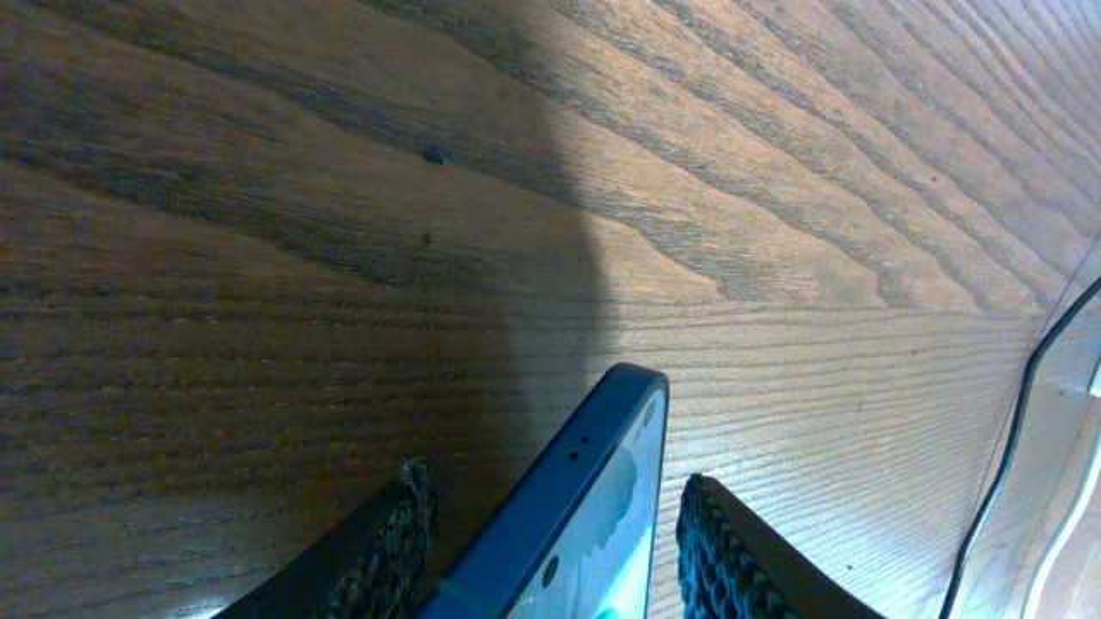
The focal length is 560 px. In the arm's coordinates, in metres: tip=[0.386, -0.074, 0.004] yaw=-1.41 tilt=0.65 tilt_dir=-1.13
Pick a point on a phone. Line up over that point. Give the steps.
Phone: pixel (556, 559)
Where the gripper would land: (549, 507)
Gap right in the image ≈ -0.016 m
Gap up in the image ≈ 0.014 m, after correcting for the viewing angle (in raw pixels, the point is below the landing spot)
Image right, in the arm's axes = (cos(yaw), sin(yaw)) = (cos(-1.41), sin(-1.41)) = (0.160, -0.987)
Image up, in the arm's axes = (-sin(yaw), cos(yaw)) = (0.987, 0.160)
Move = gap right · image right + gap up · image up = -0.016 · (0.160, -0.987) + 0.014 · (0.987, 0.160) = (0.011, 0.018) m
Target = tip + move = (0.386, -0.074) + (0.011, 0.018) = (0.397, -0.056) m
Length of the move = √(0.011² + 0.018²) = 0.021 m
Already lined up (within 0.02 m)? 0.021 ≥ 0.02, so no
